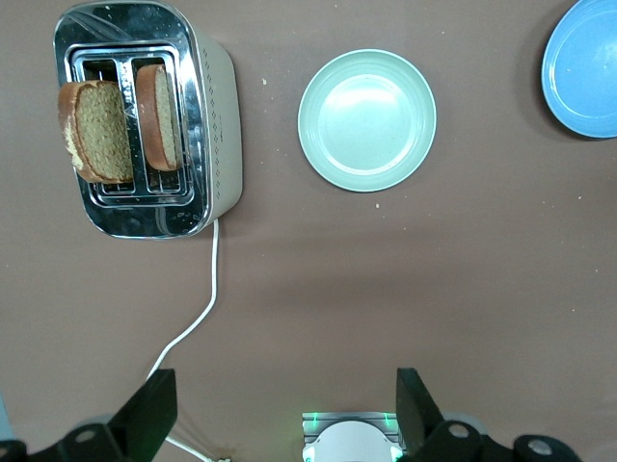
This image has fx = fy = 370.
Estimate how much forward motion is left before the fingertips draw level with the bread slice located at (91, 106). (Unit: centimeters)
22.2 cm in the pointing direction.
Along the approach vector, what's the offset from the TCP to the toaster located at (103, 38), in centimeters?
The toaster located at (103, 38) is 23.1 cm ahead.
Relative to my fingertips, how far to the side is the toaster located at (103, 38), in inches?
7.9 in left, roughly.
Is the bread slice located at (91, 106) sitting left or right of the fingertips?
I'm going with left.
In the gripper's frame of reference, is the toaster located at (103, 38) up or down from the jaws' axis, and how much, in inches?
Shift 9.5 in up.
